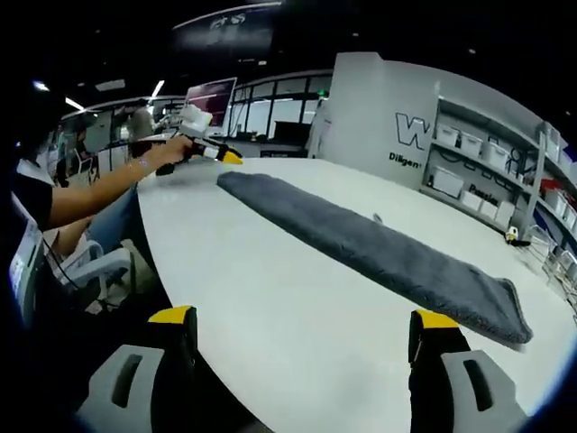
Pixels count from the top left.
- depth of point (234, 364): 0.3 feet
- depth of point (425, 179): 7.1 feet
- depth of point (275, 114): 13.7 feet
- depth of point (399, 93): 6.6 feet
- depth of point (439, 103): 4.7 feet
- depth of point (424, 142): 6.8 feet
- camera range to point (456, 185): 5.5 feet
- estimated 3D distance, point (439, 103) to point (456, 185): 3.3 feet
